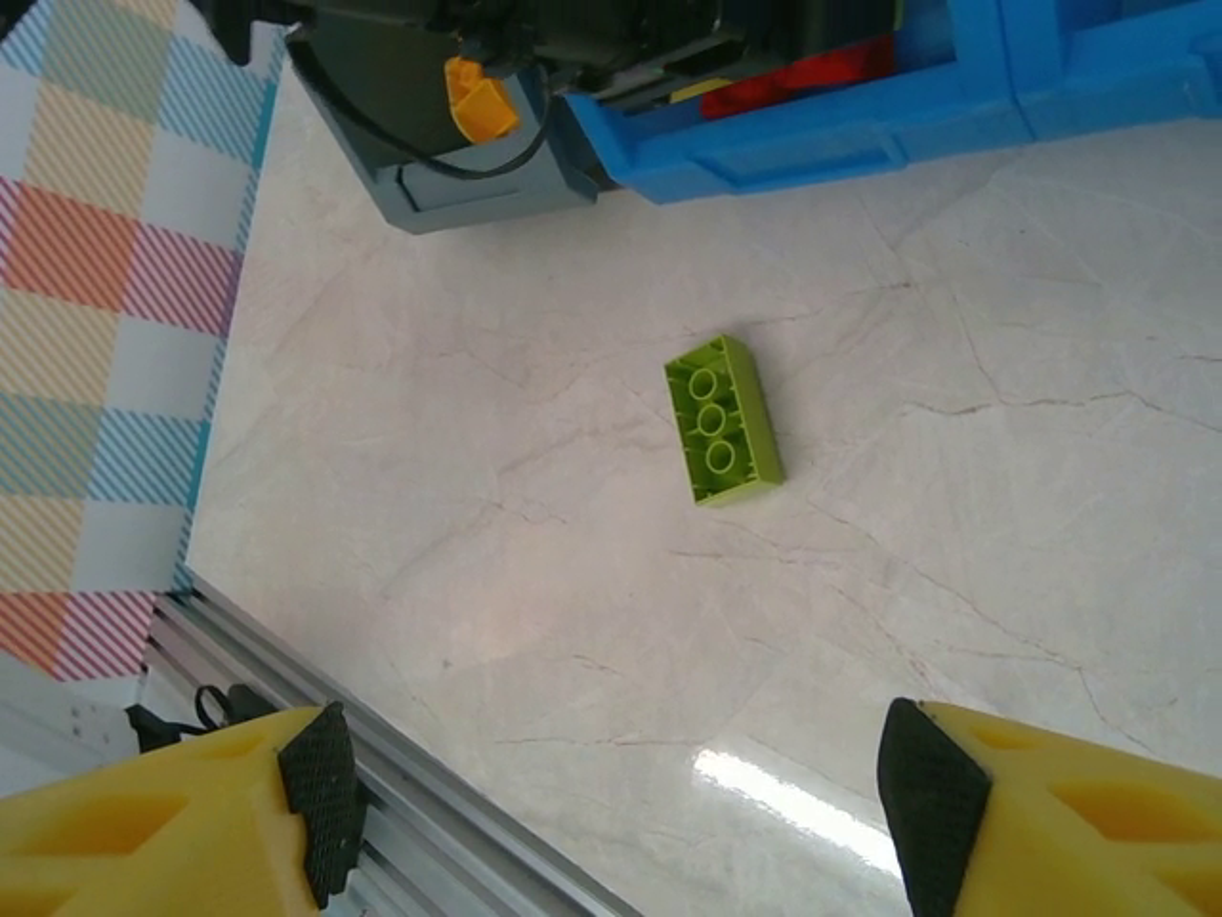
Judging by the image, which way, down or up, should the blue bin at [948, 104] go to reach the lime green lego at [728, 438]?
down
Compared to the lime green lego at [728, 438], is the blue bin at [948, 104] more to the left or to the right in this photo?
right
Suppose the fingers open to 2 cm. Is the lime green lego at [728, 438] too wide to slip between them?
yes
